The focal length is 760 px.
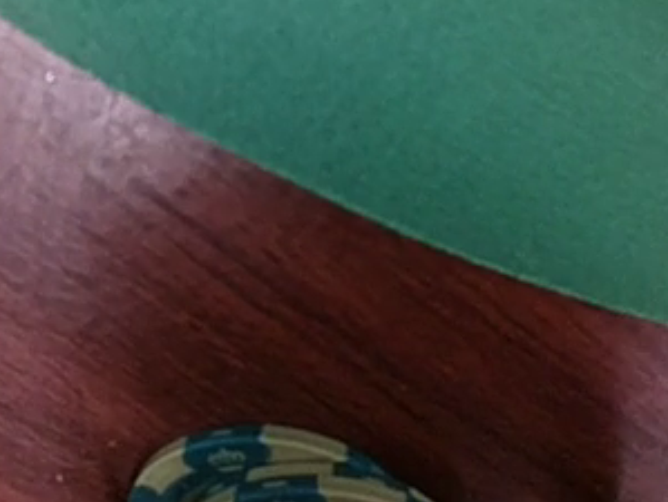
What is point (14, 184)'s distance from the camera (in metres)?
0.079

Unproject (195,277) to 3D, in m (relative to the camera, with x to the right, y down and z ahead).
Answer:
(-0.015, 0.003, 0.083)

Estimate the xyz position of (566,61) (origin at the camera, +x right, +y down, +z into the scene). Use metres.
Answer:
(0.022, -0.017, 0.067)

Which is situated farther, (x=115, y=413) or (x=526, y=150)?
(x=115, y=413)

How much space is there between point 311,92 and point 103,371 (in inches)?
1.75

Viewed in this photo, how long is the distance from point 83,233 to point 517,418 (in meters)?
0.055

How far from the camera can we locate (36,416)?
94mm

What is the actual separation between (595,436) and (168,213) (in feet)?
0.191

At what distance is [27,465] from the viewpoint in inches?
3.90

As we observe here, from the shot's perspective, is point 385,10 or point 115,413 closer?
point 385,10

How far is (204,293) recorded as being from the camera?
8.3 centimetres

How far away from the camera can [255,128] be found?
2.82 inches

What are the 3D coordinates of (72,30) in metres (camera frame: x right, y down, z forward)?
(-0.025, -0.021, 0.068)

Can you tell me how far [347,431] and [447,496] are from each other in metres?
0.017

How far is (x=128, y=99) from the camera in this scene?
0.074m

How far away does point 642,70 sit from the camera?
0.218 feet

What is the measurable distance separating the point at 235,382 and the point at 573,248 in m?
0.042

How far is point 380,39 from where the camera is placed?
6.7 centimetres

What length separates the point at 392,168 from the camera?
73 millimetres

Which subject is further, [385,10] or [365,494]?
[365,494]
